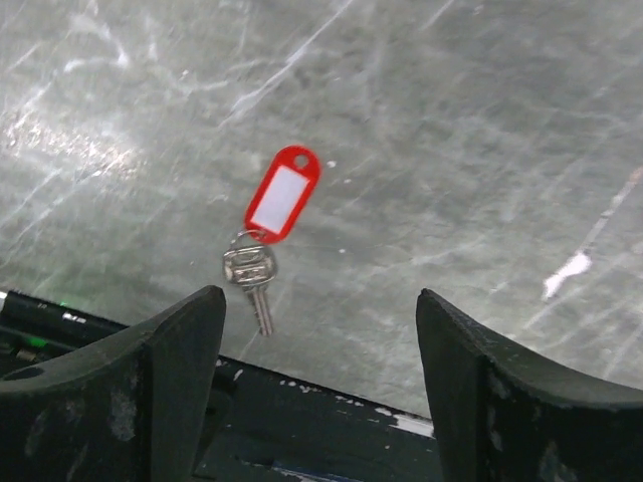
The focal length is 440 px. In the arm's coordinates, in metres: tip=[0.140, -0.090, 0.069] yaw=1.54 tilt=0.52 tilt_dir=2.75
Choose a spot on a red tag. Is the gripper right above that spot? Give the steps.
Red tag: pixel (291, 176)
Spot straight below the gripper: (298, 226)
Gap right in the picture ≈ -0.003 m
Gap up in the picture ≈ 0.026 m
Picture right, in the arm's axes = (cos(yaw), sin(yaw)) = (cos(1.54), sin(1.54)) = (0.031, 1.000)
Picture up, in the arm's axes = (-sin(yaw), cos(yaw)) = (-1.000, 0.031)
Move = gap right · picture right + gap up · picture up = -0.003 · (0.031, 1.000) + 0.026 · (-1.000, 0.031) = (-0.026, -0.002) m
Target = tip + move = (0.140, -0.090) + (-0.026, -0.002) = (0.114, -0.092) m
Distance to move = √((-0.026)² + (-0.002)²) = 0.026 m
Lined up (within 0.02 m)? 0.026 ≥ 0.02, so no
